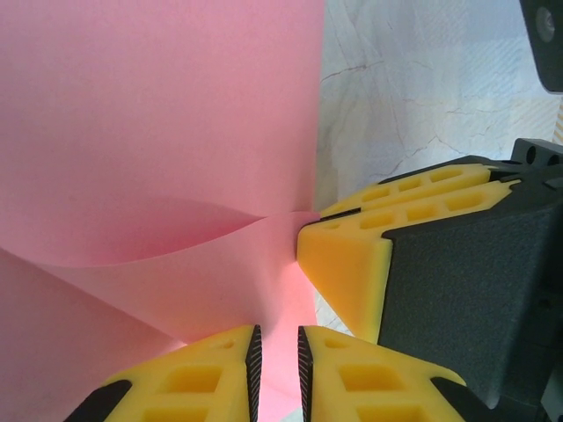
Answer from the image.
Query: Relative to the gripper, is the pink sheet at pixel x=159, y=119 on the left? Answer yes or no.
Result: yes
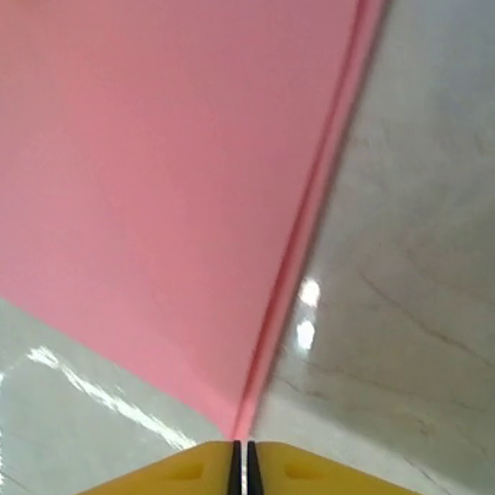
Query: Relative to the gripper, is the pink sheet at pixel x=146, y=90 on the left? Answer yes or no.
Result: yes
